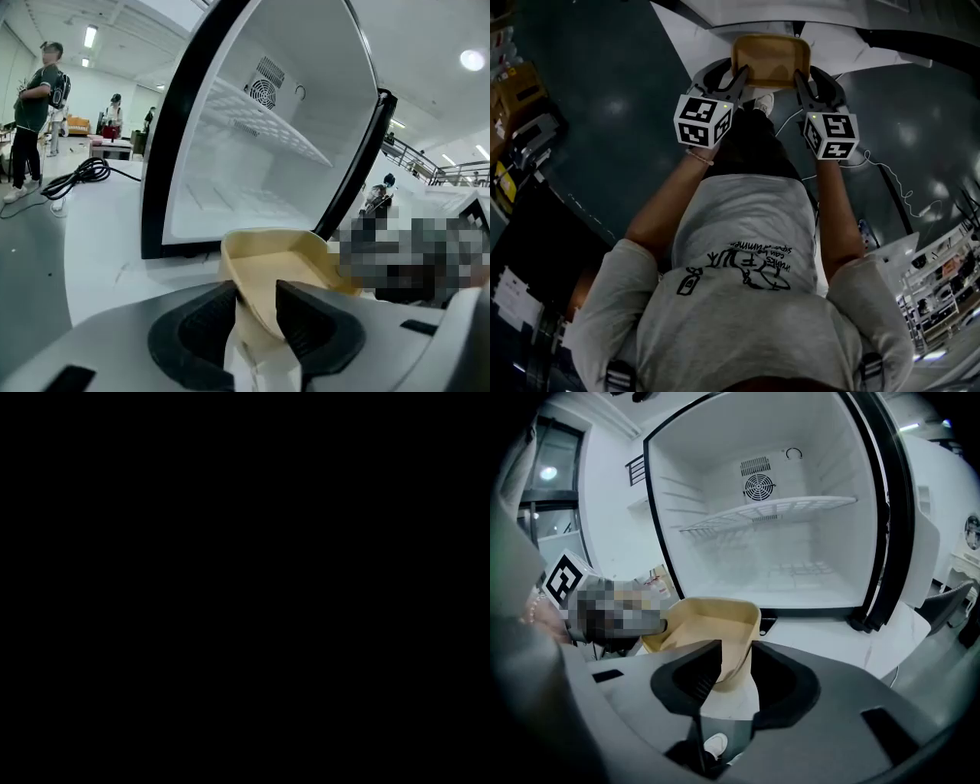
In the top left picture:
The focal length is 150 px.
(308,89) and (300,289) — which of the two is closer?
(300,289)

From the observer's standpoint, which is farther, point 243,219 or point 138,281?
point 243,219

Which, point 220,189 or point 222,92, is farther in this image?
point 220,189

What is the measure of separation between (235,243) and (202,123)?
27.1 centimetres

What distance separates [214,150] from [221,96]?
168 millimetres

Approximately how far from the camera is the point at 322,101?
14.99 inches

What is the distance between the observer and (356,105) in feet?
1.00

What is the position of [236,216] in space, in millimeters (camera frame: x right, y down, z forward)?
(-15, 36, 252)

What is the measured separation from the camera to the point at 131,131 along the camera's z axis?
380.1cm

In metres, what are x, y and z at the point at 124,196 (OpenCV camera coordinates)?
(-0.250, -0.003, 0.260)

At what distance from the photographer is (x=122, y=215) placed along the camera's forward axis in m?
0.21

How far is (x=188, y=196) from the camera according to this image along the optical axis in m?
0.25

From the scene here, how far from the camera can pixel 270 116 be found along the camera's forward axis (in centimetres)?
18.8

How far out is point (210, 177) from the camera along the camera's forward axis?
1.196 ft

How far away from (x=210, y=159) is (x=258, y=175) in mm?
165

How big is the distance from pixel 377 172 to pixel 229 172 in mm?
4199

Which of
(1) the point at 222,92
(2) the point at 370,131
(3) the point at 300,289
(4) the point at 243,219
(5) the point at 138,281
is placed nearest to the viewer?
(3) the point at 300,289

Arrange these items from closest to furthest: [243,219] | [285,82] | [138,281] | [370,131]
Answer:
[138,281] → [243,219] → [370,131] → [285,82]

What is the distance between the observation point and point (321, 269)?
0.515 ft

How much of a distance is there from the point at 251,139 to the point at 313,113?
0.733ft

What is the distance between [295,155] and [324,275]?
1.222 ft

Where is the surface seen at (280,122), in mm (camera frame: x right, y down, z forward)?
(51, -109, 200)

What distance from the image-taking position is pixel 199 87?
9.7cm
